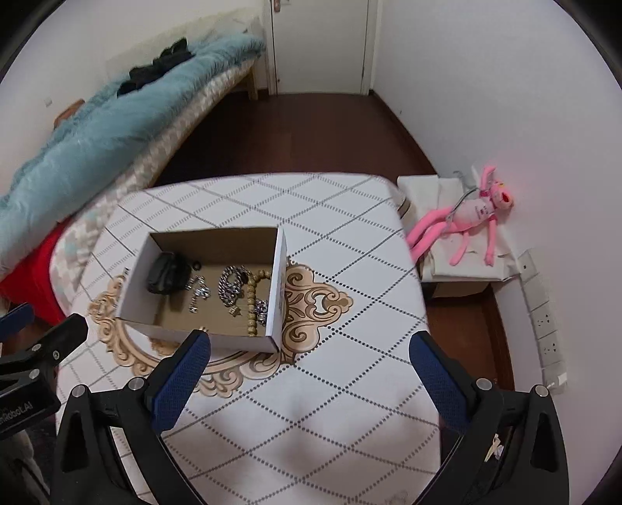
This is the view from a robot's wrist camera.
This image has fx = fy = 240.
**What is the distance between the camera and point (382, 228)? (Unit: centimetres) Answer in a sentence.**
The picture puts point (382, 228) at a depth of 33.9 cm.

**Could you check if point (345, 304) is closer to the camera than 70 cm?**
yes

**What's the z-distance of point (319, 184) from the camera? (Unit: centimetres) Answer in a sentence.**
The estimated depth of point (319, 184) from the camera is 39.3 cm.

